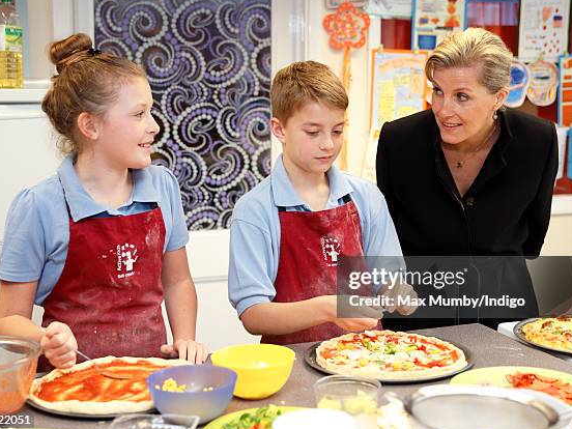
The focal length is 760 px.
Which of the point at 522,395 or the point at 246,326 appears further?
the point at 246,326

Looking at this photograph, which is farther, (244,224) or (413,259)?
(413,259)

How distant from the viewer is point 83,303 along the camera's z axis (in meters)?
1.82

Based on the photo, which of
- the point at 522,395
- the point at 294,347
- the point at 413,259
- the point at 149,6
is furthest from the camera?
the point at 149,6

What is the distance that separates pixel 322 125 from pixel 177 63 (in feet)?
5.32

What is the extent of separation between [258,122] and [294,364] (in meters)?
2.03

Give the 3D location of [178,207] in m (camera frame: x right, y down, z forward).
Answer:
(-0.29, -0.02, 2.03)

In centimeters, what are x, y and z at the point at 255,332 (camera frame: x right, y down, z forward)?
(-8, 29, 190)

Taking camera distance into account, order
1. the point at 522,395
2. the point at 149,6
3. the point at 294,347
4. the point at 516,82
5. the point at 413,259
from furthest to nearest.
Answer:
the point at 516,82
the point at 149,6
the point at 413,259
the point at 294,347
the point at 522,395

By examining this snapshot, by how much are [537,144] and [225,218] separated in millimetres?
1613

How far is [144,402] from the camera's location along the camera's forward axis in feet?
4.57

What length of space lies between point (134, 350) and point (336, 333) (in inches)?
20.8

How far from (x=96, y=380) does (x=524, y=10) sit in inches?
125

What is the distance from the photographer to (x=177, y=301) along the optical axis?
6.65 feet

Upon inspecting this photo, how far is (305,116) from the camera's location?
76.8 inches

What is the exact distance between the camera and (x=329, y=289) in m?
2.02

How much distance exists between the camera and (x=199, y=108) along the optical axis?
3.45 m

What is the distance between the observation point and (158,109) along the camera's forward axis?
11.1ft

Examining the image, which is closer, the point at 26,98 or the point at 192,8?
the point at 26,98

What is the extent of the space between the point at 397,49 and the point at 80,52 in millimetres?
2006

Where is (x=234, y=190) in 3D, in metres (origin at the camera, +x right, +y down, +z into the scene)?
(-0.24, -0.11, 3.57)

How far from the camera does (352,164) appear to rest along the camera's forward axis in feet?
11.9

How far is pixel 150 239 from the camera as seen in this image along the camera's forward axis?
1893mm
